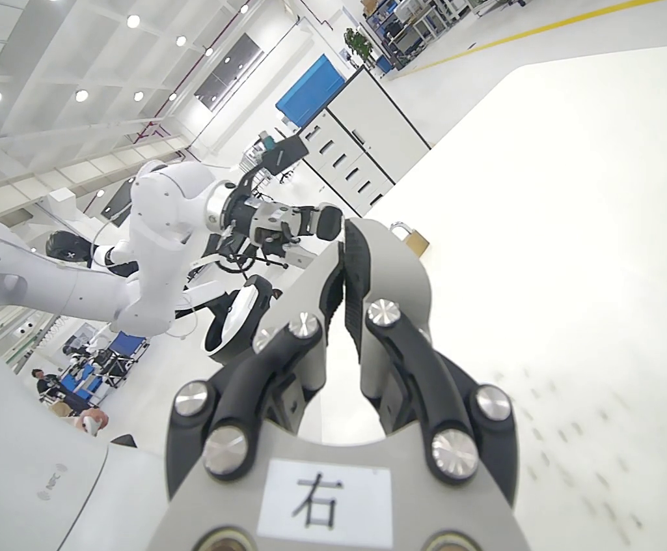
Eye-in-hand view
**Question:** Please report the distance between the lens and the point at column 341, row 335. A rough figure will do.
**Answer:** 0.51 meters

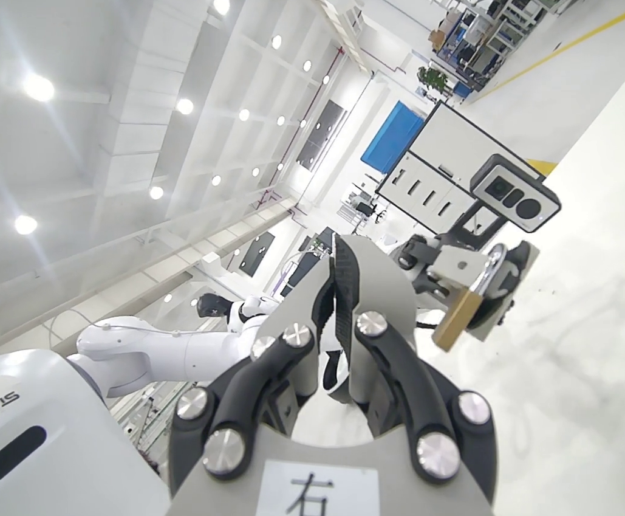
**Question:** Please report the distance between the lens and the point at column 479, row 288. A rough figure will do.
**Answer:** 0.14 meters

